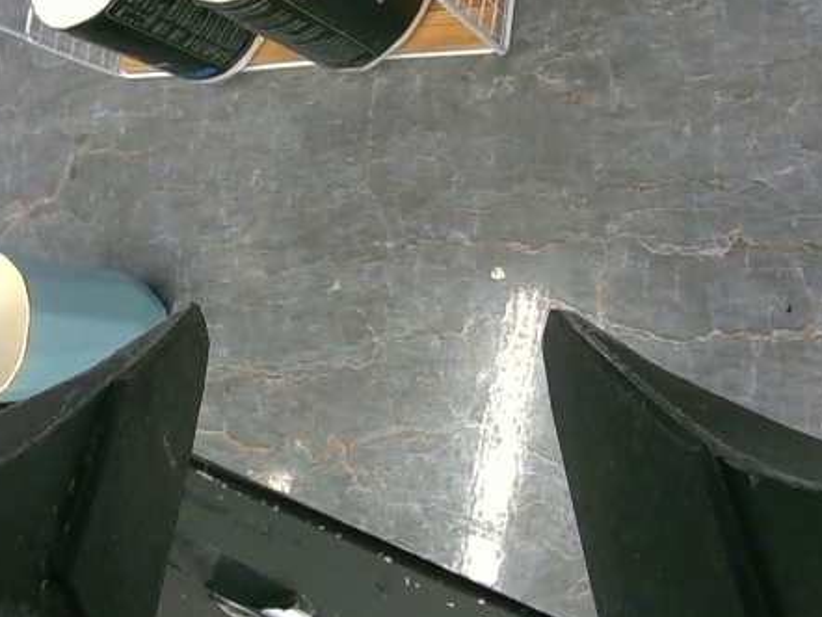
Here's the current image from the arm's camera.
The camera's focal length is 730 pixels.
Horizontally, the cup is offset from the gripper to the left.
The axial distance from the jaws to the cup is 13 centimeters.
